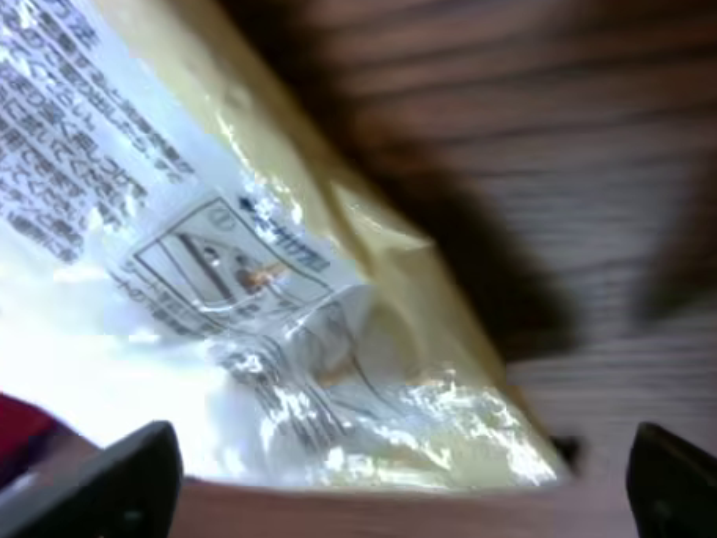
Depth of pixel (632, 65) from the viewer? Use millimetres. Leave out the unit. 71
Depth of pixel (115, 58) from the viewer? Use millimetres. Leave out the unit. 83
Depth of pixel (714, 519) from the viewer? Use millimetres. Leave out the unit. 66
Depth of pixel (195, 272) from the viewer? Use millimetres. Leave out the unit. 104
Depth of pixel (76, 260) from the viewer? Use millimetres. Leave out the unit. 110
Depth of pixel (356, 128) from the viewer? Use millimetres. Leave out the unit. 96
